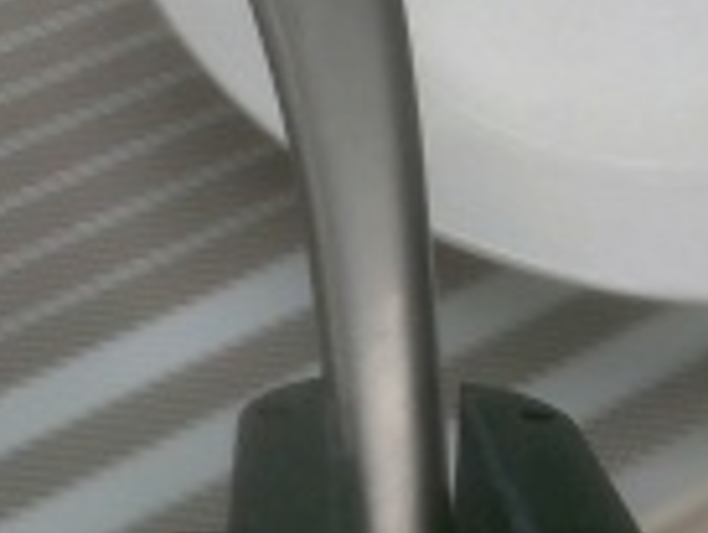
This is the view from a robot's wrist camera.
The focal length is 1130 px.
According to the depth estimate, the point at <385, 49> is 10.9 centimeters from the camera.
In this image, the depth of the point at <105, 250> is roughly 21.6 centimeters.
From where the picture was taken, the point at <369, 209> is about 10.1 centimeters away.
